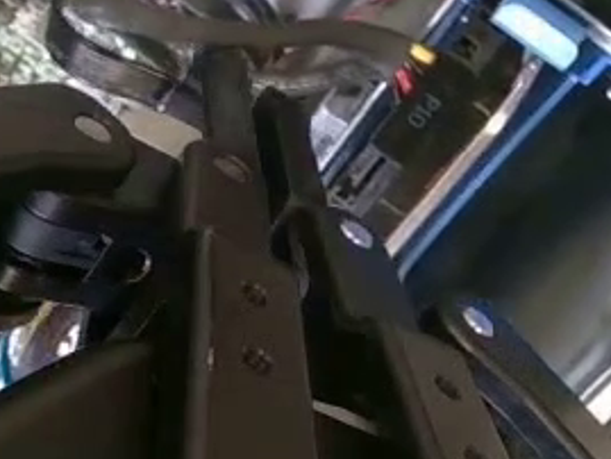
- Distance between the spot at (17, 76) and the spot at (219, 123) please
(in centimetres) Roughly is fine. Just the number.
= 23
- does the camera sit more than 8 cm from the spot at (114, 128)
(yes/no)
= Yes
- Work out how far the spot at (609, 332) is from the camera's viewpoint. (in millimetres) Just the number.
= 201
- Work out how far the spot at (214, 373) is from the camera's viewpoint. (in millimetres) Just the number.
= 82
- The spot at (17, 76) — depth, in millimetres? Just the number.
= 335
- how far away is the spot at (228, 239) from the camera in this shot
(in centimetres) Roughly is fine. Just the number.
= 11
